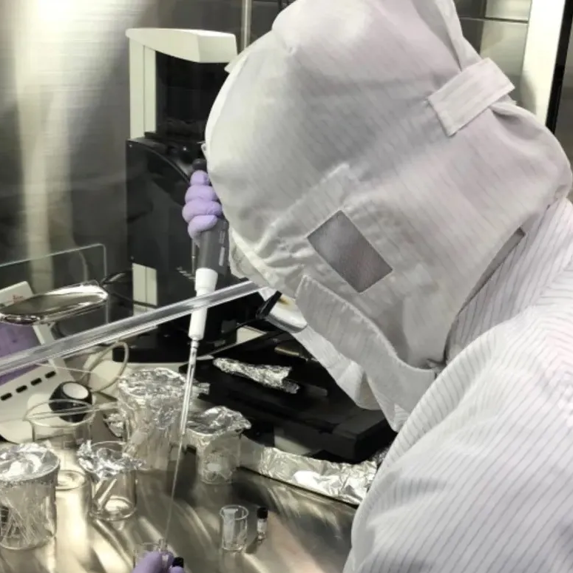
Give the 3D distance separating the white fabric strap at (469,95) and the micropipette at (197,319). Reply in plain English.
Straight-line distance, the white fabric strap at (469,95) to the micropipette at (197,319): 0.5 meters.
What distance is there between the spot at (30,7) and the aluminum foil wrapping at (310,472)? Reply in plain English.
The distance from the spot at (30,7) to the aluminum foil wrapping at (310,472) is 0.5 meters.
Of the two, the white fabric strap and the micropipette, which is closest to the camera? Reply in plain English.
Comparing the white fabric strap and the micropipette, the smaller distance from the camera belongs to the white fabric strap.
